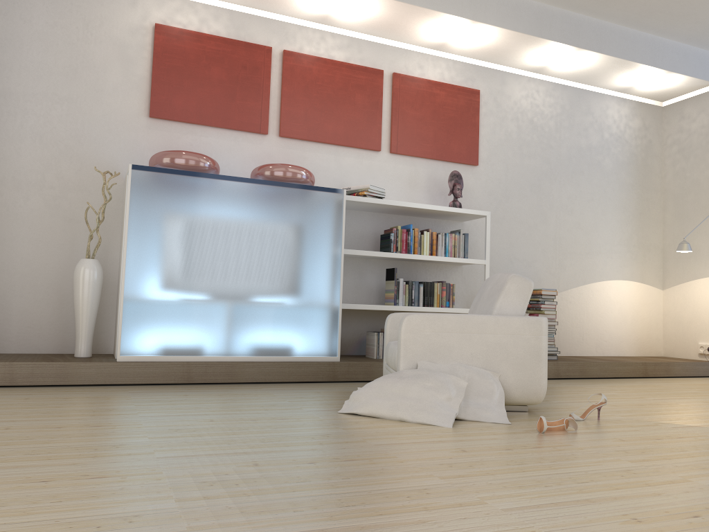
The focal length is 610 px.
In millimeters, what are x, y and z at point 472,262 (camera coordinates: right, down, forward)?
(1101, -36, 5727)

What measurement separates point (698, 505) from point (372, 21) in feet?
16.0

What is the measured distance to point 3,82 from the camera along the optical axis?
15.3ft

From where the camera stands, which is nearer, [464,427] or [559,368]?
[464,427]

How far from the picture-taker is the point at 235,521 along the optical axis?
1.65m

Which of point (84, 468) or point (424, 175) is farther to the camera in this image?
point (424, 175)

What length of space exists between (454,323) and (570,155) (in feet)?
13.2

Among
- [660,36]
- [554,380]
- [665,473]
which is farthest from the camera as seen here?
[660,36]

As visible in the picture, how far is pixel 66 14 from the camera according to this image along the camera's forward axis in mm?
4880

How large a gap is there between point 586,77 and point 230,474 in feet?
20.5

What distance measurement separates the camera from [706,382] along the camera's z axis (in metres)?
6.02

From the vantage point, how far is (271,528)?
1608 mm

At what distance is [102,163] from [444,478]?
13.0 ft

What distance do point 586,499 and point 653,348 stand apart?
5.92 meters

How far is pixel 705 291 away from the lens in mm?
6800

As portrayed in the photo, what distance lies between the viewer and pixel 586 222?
6.90 metres

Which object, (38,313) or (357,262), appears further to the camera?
(357,262)

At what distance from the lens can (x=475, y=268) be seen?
20.6ft

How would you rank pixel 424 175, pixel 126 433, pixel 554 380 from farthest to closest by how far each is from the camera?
pixel 424 175, pixel 554 380, pixel 126 433

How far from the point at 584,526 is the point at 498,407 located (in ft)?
5.66

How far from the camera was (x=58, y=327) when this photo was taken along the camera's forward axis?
474cm

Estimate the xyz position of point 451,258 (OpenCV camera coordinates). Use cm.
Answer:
(89, -7, 564)

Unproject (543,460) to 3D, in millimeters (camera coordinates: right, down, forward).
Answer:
(766, 786, 2485)
